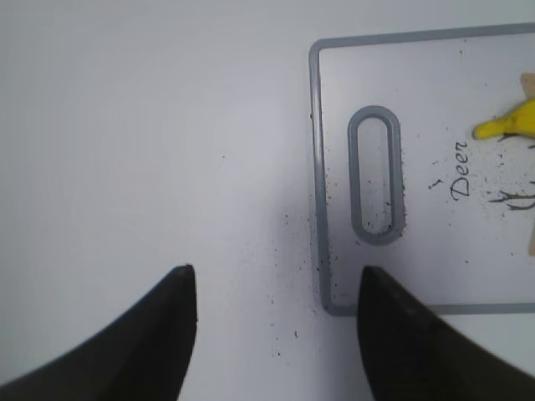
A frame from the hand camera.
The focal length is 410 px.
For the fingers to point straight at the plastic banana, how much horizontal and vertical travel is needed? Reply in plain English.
Shift it 0.173 m right and 0.014 m up.
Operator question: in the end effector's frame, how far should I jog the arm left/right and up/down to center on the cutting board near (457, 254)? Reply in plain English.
Move the gripper 0.141 m right and 0.087 m down.
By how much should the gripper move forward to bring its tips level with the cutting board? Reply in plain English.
0.180 m forward.
